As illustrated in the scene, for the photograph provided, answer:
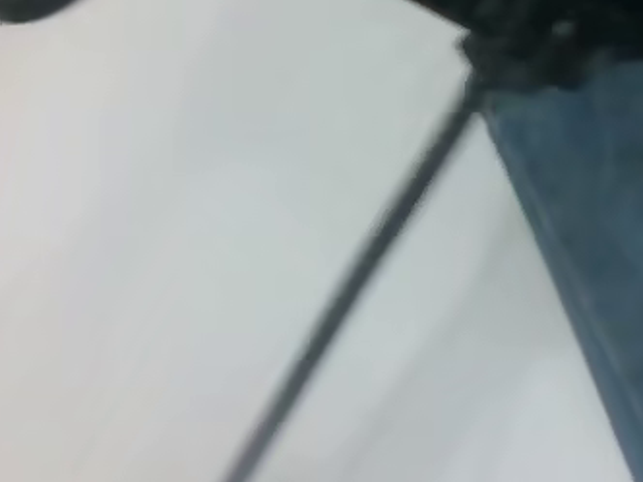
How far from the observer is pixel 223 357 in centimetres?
55.9

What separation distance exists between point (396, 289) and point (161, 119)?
215 mm

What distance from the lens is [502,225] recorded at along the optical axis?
442 millimetres

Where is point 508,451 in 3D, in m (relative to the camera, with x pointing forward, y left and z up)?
(0.420, -0.067, -0.076)

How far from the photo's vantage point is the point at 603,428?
39.0 centimetres

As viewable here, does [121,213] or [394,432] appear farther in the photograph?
[121,213]

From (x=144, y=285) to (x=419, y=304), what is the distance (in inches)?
7.95

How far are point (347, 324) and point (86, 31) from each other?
1.046 ft

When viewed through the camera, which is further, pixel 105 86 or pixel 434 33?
pixel 105 86

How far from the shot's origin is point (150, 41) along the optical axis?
0.666m

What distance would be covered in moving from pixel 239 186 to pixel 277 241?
0.043 m

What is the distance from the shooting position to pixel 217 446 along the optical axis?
0.551m

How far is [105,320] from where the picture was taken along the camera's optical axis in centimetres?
64.5

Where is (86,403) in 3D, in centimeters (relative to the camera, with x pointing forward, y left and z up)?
(64.1, 12.3, -8.6)

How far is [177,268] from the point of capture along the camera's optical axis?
60.2 centimetres

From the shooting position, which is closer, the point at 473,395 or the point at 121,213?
the point at 473,395

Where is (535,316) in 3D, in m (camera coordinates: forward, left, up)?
(0.421, -0.077, -0.027)

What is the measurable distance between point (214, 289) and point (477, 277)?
0.552ft

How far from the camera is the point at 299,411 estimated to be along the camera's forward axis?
512 mm

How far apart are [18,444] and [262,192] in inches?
9.25

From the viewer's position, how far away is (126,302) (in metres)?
0.631
